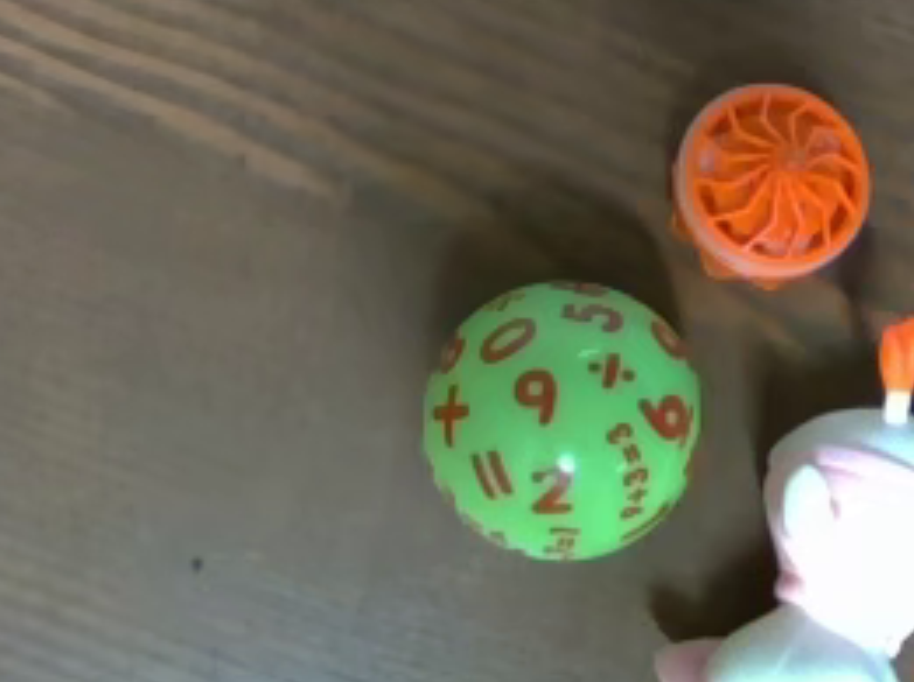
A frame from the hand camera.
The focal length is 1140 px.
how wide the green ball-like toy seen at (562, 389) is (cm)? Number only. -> 6.1
